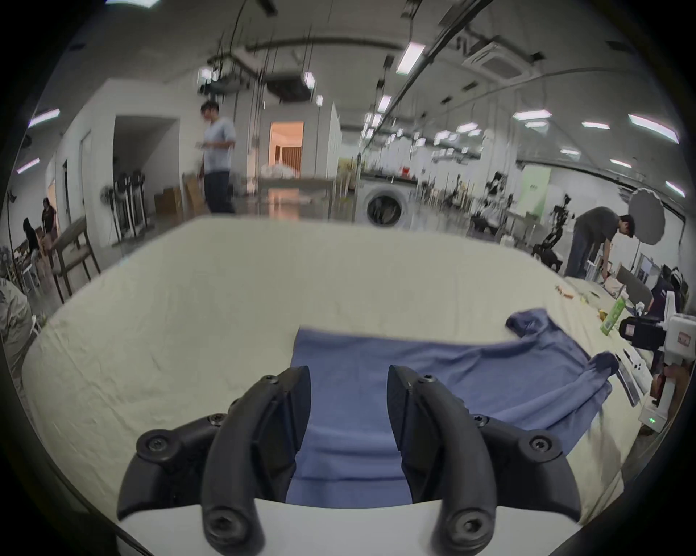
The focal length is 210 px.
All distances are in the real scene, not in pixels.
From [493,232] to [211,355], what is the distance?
5448 mm

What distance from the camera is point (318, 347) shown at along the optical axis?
298 mm

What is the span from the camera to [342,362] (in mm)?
280

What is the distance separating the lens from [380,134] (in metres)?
6.384

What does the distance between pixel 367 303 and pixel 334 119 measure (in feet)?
24.213

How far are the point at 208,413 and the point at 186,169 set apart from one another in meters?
5.884

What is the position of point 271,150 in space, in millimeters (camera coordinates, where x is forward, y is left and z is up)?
(5695, 2577, 4284)

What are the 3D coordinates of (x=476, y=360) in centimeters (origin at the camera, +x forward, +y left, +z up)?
(28.7, -21.6, -13.9)

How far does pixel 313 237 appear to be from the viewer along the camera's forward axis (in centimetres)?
74.3

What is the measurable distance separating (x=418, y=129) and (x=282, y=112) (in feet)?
16.424

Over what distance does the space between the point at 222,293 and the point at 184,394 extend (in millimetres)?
241

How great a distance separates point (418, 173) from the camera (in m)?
6.892

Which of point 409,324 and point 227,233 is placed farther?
point 227,233

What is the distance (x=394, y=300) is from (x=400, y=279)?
0.102 meters

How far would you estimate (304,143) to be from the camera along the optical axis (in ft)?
18.264

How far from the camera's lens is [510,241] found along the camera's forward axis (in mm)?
3487

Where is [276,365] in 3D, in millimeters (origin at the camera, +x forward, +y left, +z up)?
(265, 103, -124)

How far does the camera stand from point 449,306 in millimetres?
431

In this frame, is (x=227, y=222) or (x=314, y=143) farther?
(x=314, y=143)

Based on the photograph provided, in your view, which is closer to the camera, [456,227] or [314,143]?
[456,227]

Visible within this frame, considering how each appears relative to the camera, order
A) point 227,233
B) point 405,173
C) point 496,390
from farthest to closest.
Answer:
point 405,173 → point 227,233 → point 496,390

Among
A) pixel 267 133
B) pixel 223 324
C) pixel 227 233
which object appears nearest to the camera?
pixel 223 324

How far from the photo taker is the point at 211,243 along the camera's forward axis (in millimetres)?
611
